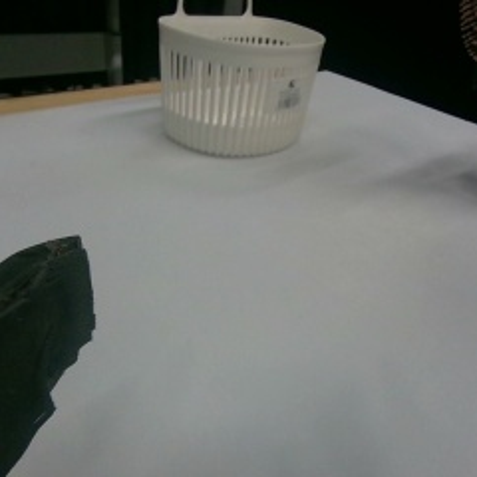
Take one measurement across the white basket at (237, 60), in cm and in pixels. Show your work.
Real span ≈ 13.6 cm
Opposite edges: (161, 78), (313, 78)
Span in the image = 313 - 161 = 152 px
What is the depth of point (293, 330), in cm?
23.6
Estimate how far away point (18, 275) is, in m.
0.07
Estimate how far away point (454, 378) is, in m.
0.23
